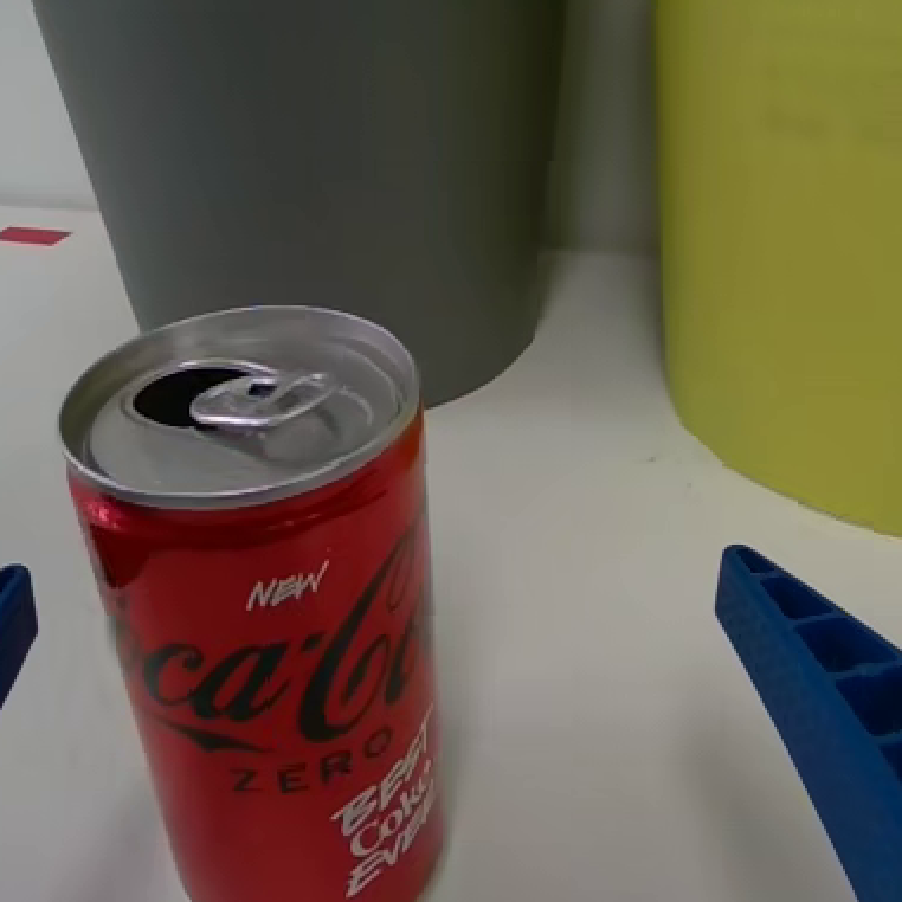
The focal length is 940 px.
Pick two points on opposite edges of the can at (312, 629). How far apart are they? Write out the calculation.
Real size ≈ 4.6 cm
Endpoints: (120, 660), (429, 611)
Size in the image = √((429 - 120)² + (660 - 611)²) = 313 px
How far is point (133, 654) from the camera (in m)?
0.131
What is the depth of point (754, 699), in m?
0.202
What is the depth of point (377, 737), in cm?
13.9
